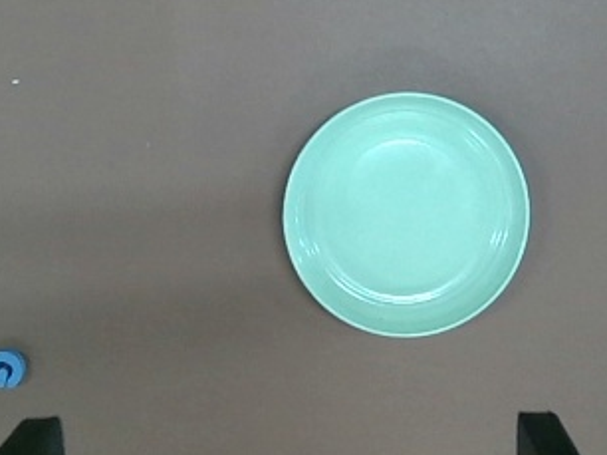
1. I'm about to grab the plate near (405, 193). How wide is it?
roughly 7.8 inches
